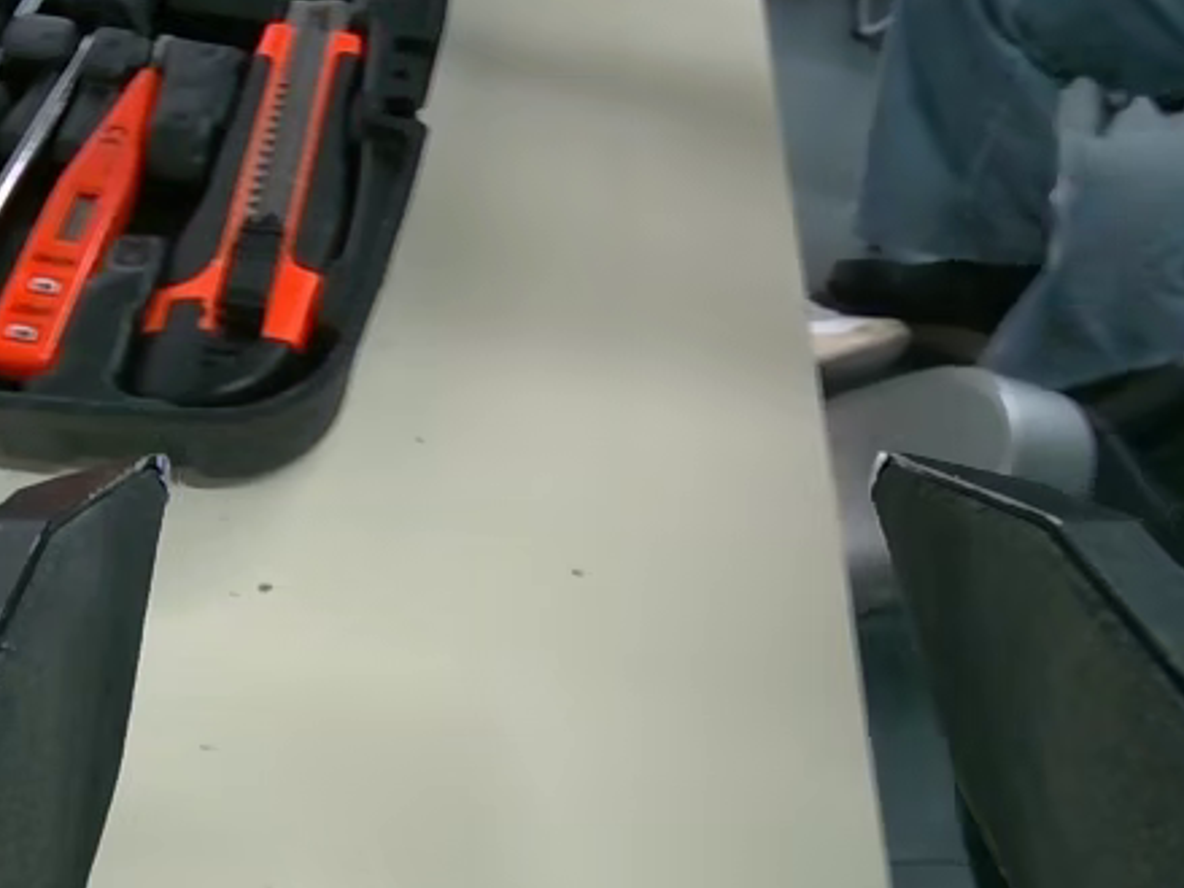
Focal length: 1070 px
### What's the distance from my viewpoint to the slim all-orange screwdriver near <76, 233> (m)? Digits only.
0.249

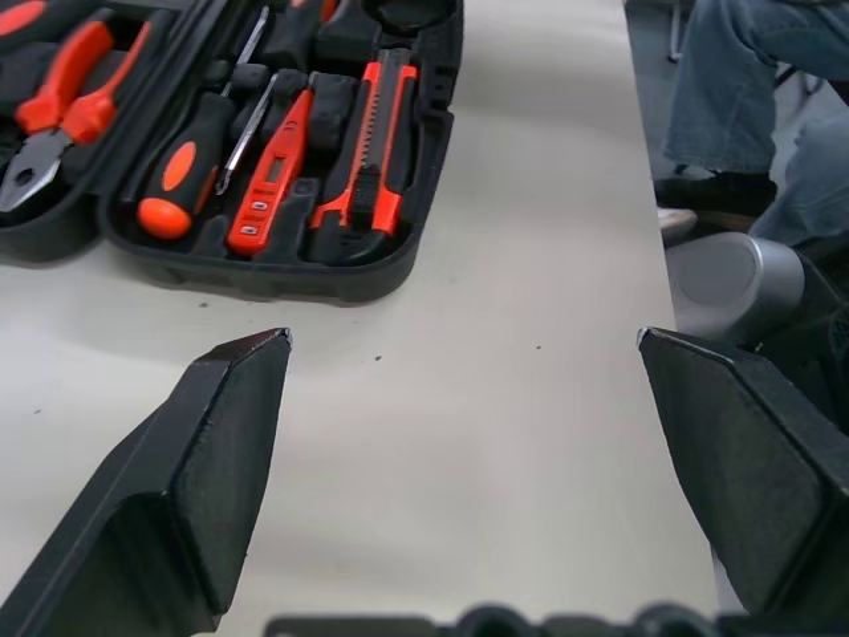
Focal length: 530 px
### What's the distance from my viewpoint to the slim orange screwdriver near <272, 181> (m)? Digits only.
0.236

